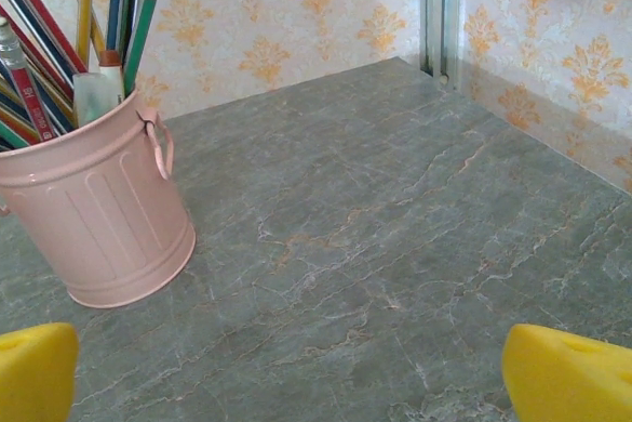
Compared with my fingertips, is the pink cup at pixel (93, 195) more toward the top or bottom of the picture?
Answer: The pink cup at pixel (93, 195) is nearer the top of the picture than the fingertips.
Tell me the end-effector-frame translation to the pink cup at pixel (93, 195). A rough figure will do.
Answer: The fingertips will meet the pink cup at pixel (93, 195) after a gripper-frame move of 0.10 meters left, 0.03 meters down and 0.12 meters forward.
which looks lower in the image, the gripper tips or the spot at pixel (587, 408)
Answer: The spot at pixel (587, 408) is lower in the image.
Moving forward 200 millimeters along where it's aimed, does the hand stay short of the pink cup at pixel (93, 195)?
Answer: No.
